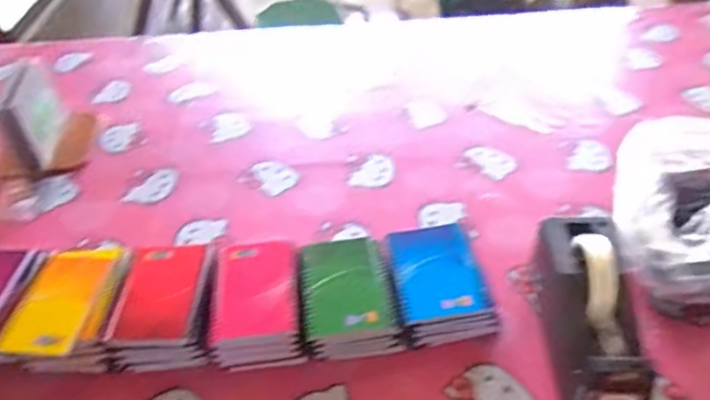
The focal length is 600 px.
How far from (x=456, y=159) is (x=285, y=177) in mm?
255

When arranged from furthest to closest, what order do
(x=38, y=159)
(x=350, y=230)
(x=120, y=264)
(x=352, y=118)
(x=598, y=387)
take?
1. (x=352, y=118)
2. (x=38, y=159)
3. (x=350, y=230)
4. (x=120, y=264)
5. (x=598, y=387)

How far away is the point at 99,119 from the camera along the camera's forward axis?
3.317 feet

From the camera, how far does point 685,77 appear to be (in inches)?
41.52

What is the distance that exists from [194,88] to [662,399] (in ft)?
2.86

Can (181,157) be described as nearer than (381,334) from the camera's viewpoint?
No

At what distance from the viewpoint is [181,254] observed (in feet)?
2.30

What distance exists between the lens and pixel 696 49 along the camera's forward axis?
3.647 ft

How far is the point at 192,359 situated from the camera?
643 millimetres

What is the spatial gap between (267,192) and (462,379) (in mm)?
401

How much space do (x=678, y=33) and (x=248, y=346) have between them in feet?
3.33

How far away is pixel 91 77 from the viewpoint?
3.771 feet

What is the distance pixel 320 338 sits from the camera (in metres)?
0.62

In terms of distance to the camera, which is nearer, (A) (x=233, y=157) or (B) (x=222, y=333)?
(B) (x=222, y=333)

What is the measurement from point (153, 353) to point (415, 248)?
0.31m

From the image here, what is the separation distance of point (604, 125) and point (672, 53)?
0.30 m

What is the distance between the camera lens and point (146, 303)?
2.154 feet

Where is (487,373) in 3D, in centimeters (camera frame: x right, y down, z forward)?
(13.7, 17.9, 62.5)

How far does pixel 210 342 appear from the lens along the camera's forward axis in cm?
63.4

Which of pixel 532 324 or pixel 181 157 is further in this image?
pixel 181 157

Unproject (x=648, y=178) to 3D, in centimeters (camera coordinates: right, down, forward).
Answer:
(32.5, -2.3, 66.8)

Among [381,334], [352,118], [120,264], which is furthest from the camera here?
[352,118]

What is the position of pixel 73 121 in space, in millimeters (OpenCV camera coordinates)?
(-453, -127, 977)
